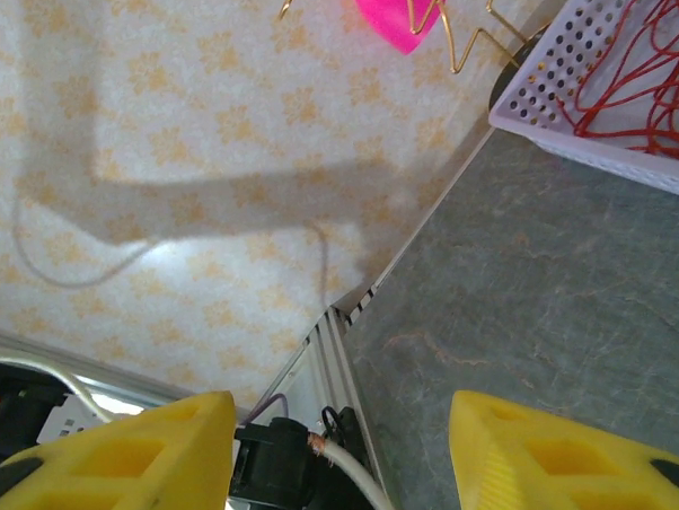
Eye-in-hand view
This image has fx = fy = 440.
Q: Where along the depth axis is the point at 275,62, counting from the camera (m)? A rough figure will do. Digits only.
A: 0.57
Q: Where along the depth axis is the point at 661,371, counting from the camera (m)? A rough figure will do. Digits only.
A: 0.29
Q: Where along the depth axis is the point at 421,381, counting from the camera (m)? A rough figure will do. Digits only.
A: 0.49
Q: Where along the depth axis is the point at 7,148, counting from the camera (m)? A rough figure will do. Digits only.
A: 0.56
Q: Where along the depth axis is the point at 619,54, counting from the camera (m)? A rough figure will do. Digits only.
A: 0.43
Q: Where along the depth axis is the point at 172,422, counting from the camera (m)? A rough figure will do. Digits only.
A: 0.08
